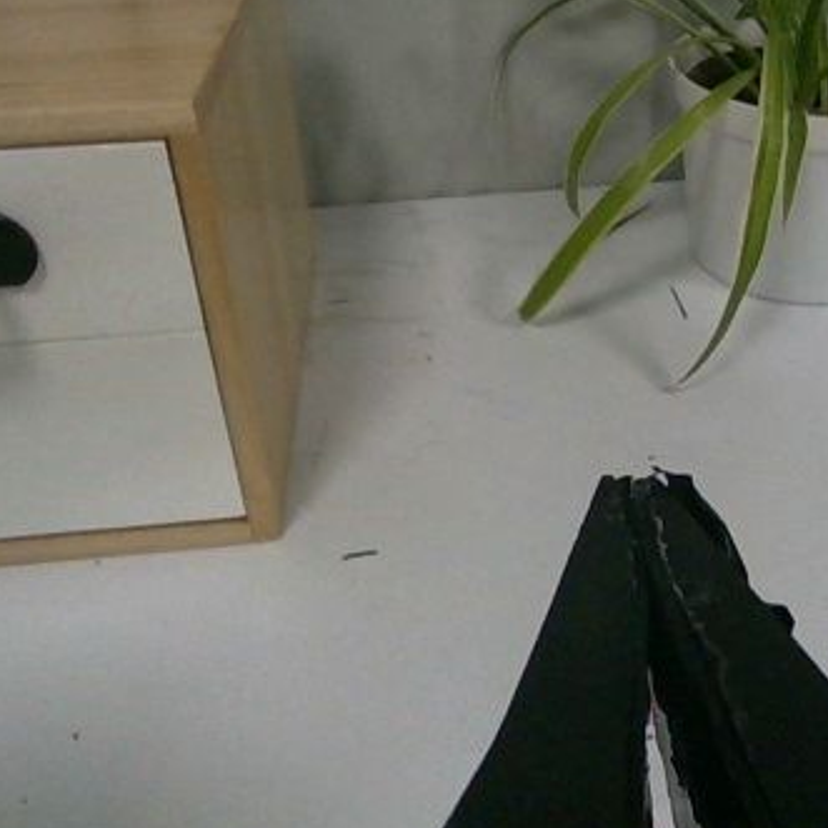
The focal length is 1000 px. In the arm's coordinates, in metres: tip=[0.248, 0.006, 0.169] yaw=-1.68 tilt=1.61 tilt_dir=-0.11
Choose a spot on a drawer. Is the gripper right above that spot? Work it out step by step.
Drawer: pixel (86, 208)
Going straight down, the gripper lands: below the image
Gap right in the image ≈ -0.158 m
Gap up in the image ≈ 0.242 m
Image right, in the arm's axes = (cos(yaw), sin(yaw)) = (cos(-1.68), sin(-1.68)) = (-0.109, -0.994)
Image up, in the arm's axes = (-sin(yaw), cos(yaw)) = (0.994, -0.109)
Move = gap right × image right + gap up × image up = -0.158 × (-0.109, -0.994) + 0.242 × (0.994, -0.109) = (0.258, 0.131) m
Goal = tip + move = (0.248, 0.006) + (0.258, 0.131) = (0.506, 0.137) m
Distance to move = √(0.258² + 0.131²) = 0.289 m
Lined up (within 0.02 m)? 0.289 ≥ 0.02, so no
